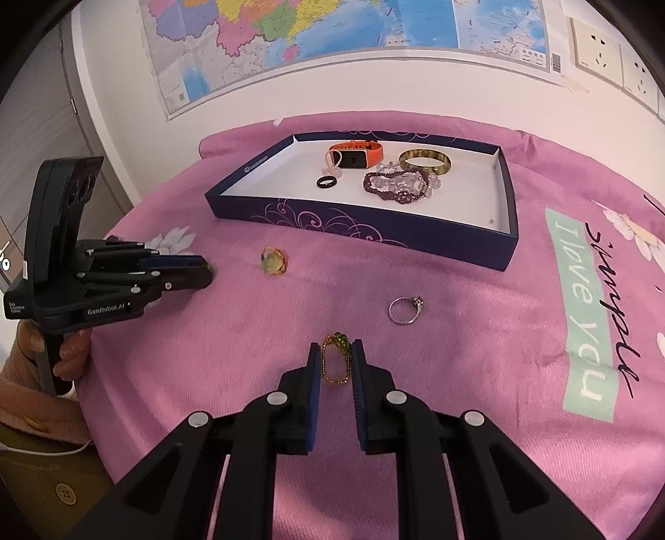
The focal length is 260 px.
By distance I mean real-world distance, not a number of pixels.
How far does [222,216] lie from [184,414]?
210 mm

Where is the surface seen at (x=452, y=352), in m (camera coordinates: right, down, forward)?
(0.063, 0.035, 0.122)

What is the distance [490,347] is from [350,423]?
85mm

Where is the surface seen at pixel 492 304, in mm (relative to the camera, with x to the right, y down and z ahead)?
(97, 10, 135)

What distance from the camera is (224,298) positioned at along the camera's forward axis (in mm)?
179

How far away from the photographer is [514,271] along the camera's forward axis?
14.6 cm

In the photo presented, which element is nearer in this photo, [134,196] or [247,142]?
[247,142]

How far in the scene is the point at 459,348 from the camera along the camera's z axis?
0.401 ft

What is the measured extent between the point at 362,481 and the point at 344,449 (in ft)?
0.06

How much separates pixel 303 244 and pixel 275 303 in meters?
0.06

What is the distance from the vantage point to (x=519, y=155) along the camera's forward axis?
0.817ft

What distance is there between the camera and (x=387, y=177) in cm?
23.0

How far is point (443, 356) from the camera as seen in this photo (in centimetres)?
12.2

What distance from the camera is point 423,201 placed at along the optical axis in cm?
21.2

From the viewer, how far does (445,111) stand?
11.18 inches

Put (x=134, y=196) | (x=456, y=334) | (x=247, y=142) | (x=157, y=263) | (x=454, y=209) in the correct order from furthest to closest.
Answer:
(x=134, y=196) > (x=247, y=142) > (x=454, y=209) > (x=157, y=263) > (x=456, y=334)

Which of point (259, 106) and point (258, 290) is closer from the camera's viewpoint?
point (258, 290)
